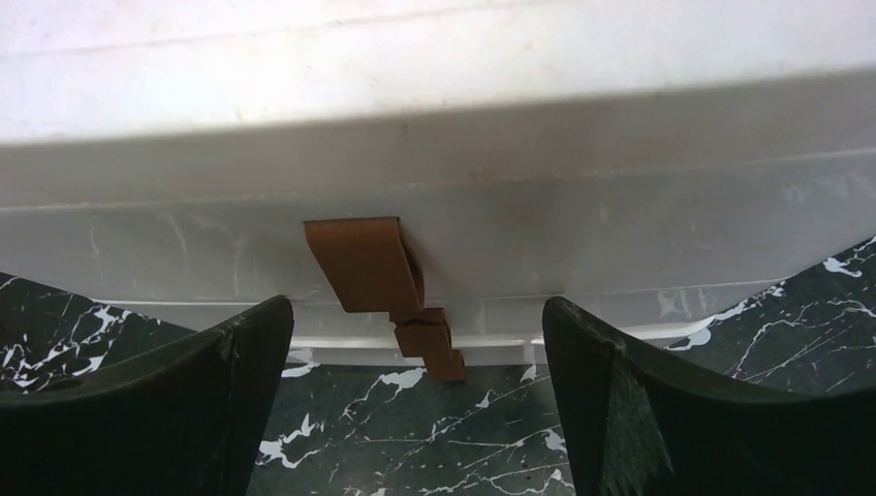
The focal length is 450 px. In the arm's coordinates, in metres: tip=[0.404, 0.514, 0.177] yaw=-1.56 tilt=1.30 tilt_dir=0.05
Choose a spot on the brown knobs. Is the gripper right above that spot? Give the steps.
Brown knobs: at (365, 264)
Where the gripper would land: (415, 305)
Error right in the image ≈ -0.003 m
Error up in the image ≈ -0.006 m (measured in the arm's xy plane; from this camera angle, the point appears above the landing spot)
Image right, in the arm's axes = (cos(yaw), sin(yaw)) = (cos(-1.56), sin(-1.56)) = (0.011, -1.000)
Image up, in the arm's axes = (-sin(yaw), cos(yaw)) = (1.000, 0.011)
Move = error right × image right + error up × image up = -0.003 × (0.011, -1.000) + (-0.006) × (1.000, 0.011) = (-0.006, 0.003) m
Target = tip + move = (0.404, 0.514) + (-0.006, 0.003) = (0.398, 0.517) m
Distance to move = √((-0.006)² + 0.003²) = 0.007 m
Lined up (within 0.02 m)? 0.007 < 0.02, so yes
